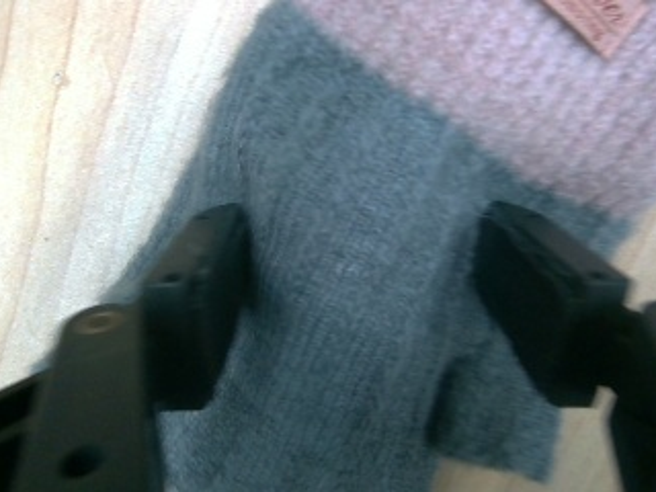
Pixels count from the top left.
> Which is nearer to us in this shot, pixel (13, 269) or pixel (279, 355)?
pixel (279, 355)
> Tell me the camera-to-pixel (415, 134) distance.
about 95 mm
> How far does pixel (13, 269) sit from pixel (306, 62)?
about 92 mm
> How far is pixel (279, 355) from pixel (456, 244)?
about 45 mm
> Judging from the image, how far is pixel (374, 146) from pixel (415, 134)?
about 9 mm
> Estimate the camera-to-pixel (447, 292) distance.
about 96 mm
